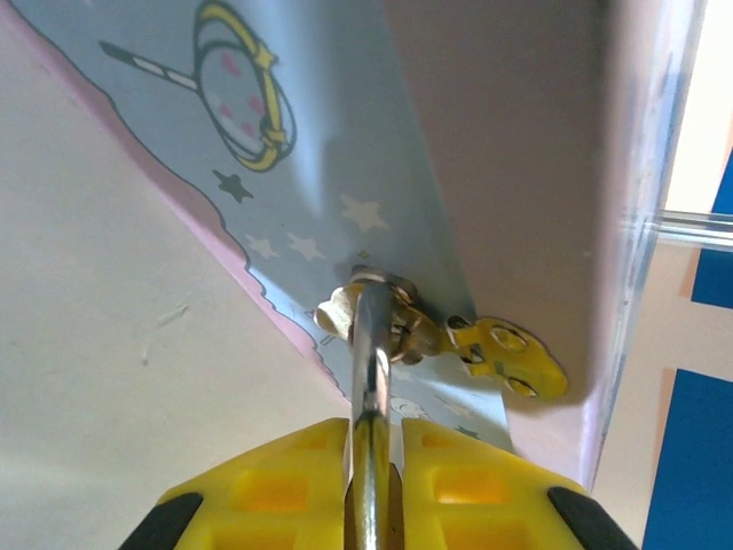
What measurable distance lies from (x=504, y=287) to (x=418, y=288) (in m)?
0.016

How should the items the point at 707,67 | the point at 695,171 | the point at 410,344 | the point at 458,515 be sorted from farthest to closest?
the point at 695,171 → the point at 707,67 → the point at 410,344 → the point at 458,515

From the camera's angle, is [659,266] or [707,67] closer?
[707,67]

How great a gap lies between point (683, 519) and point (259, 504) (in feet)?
2.218

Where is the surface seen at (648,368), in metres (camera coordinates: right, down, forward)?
(0.407, 0.136, 0.645)

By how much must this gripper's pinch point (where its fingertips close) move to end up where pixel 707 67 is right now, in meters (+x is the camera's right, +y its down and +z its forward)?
(0.393, -0.275, 0.424)

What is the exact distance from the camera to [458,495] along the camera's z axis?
0.232ft

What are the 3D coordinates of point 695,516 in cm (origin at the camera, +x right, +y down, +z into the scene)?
(39.9, 29.4, 54.2)

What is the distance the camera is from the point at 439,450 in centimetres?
7.6

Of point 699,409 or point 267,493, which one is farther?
point 699,409

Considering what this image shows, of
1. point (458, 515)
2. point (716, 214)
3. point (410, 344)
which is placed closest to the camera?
point (458, 515)

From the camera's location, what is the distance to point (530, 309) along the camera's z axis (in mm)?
65

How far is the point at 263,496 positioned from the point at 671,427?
2.288ft

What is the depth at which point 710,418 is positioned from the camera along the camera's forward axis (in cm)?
58.7

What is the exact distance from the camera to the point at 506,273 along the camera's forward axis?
0.061 meters

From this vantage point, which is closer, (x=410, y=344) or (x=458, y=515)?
(x=458, y=515)

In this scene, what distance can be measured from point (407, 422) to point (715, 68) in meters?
0.640

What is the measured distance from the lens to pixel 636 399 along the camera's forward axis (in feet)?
2.064

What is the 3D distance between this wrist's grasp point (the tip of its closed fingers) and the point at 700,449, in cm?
67.2

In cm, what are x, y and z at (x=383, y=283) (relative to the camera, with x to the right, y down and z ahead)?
(0.3, 0.2, 7.8)

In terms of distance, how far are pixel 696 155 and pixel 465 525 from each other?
0.747 m

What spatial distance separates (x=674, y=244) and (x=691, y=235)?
0.027 m

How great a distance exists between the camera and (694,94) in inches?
21.65

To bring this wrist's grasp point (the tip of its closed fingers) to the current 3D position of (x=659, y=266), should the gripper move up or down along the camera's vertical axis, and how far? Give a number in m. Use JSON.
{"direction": "up", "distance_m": 0.048}

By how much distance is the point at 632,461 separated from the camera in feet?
1.946

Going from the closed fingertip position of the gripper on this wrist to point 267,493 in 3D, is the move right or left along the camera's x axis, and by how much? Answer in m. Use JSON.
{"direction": "left", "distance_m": 0.017}

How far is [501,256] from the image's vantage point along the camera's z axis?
2.30 inches
